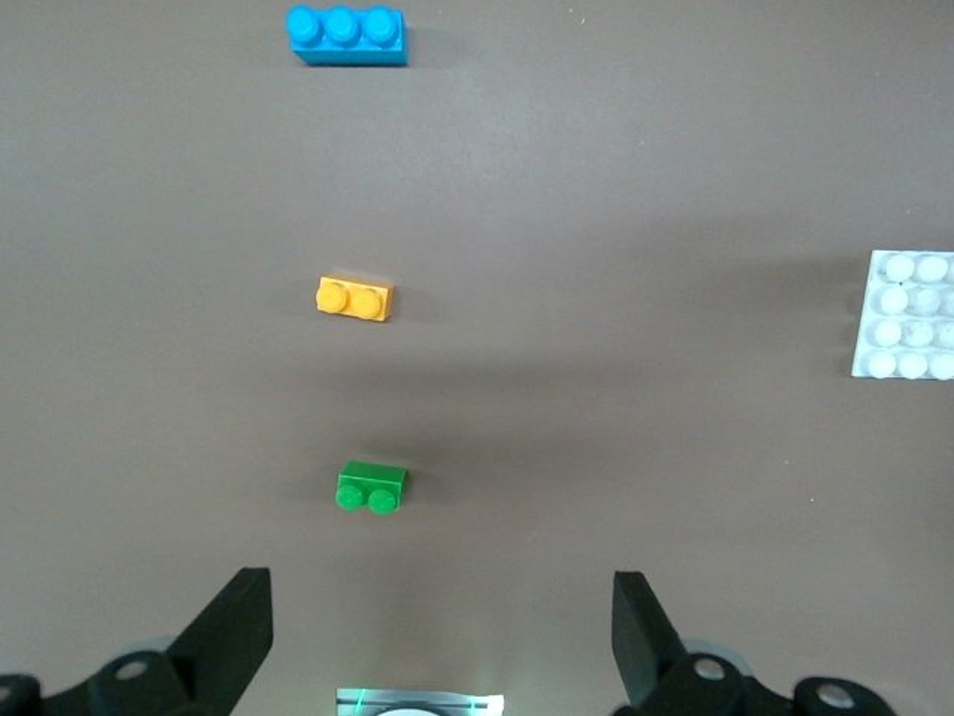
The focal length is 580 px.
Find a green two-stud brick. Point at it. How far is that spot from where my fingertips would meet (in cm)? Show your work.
Where the fingertips would meet: pixel (445, 583), depth ≈ 16.4 cm
Green two-stud brick: pixel (373, 487), depth ≈ 57.5 cm
Forward = object depth - fingertip depth = 57.5 - 16.4 = 41.1 cm
Right of the fingertips ≈ -9.7 cm
Down from the fingertips ≈ 6.0 cm
Total distance = √(forward² + right² + down²) = √(41.1² + (-9.7)² + 6.0²) = 42.7 cm
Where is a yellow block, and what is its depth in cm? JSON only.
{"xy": [355, 299], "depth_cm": 53.2}
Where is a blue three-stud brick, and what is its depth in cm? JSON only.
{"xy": [345, 33], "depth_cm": 47.1}
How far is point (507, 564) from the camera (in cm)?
64.1
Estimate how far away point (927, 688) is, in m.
0.677
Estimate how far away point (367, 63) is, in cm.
52.2
